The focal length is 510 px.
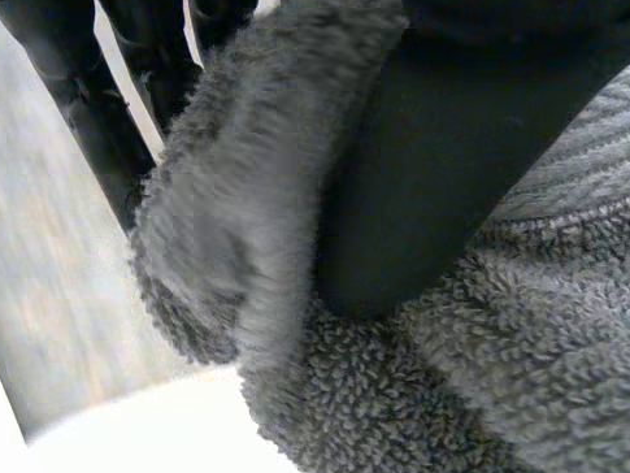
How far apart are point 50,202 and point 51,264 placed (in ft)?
0.22

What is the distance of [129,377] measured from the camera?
1.828ft

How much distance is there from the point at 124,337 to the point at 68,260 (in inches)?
4.04

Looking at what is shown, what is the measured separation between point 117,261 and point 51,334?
108 mm

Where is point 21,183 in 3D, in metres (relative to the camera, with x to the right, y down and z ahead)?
(-0.311, -0.056, 0.528)

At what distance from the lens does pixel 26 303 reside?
53.8 cm

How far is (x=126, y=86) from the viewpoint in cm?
53.2

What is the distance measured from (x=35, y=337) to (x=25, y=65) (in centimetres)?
28.8

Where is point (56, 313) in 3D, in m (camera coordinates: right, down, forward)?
(-0.281, 0.084, 0.543)

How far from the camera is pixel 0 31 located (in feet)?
1.68

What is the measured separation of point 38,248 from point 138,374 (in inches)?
6.87

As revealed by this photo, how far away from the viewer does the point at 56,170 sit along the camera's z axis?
0.53 metres

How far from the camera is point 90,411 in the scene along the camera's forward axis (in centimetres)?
55.4

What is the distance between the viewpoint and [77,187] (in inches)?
21.06

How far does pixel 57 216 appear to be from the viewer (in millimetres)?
535

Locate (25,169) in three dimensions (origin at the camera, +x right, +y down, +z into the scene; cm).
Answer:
(-30.6, -7.1, 52.7)

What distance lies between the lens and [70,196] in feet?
1.75
